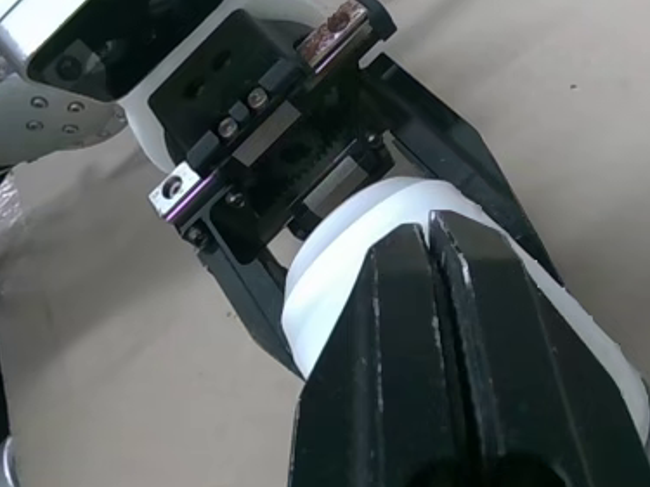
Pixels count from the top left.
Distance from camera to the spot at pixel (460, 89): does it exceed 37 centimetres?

no

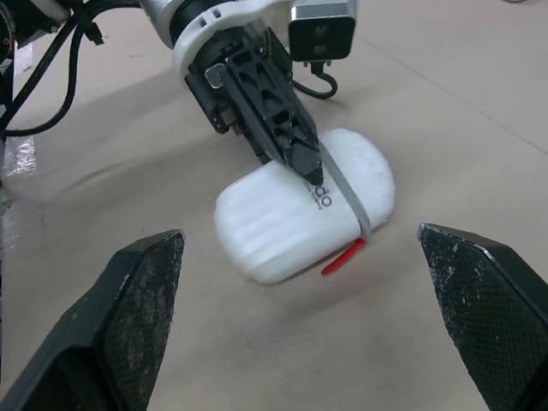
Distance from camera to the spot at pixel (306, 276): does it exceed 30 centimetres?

no

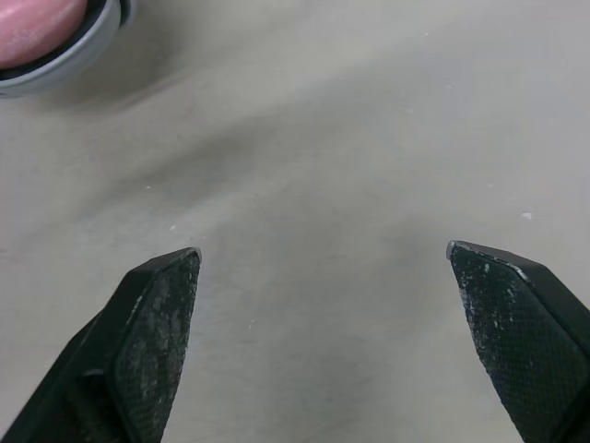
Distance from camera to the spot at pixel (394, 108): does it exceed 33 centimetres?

no

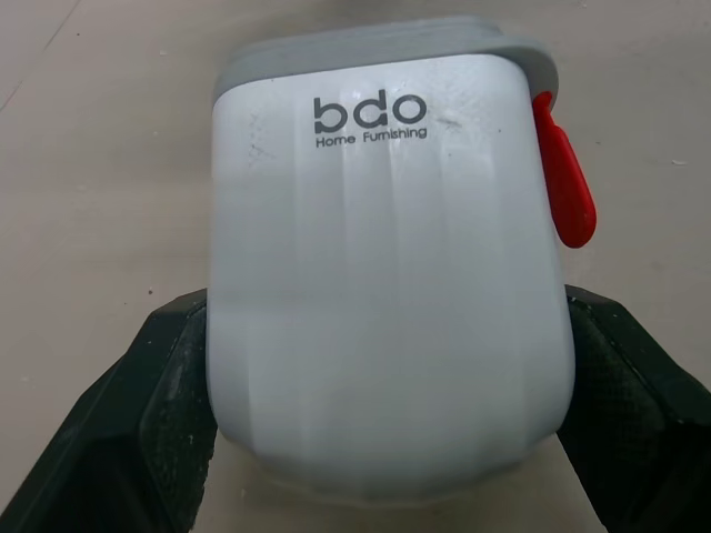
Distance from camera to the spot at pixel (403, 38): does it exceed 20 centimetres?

no

